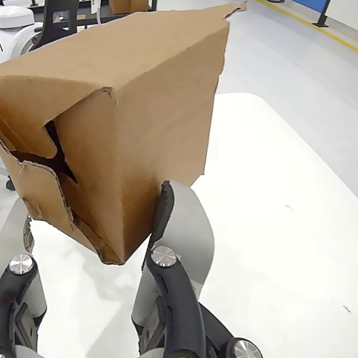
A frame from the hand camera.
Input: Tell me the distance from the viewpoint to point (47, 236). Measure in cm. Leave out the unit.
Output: 38.4
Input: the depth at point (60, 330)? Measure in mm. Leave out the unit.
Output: 293
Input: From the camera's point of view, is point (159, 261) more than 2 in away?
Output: yes
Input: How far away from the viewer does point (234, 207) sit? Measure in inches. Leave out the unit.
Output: 19.1
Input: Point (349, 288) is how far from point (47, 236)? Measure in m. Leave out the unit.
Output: 0.456
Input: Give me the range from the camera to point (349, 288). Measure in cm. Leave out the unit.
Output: 41.1
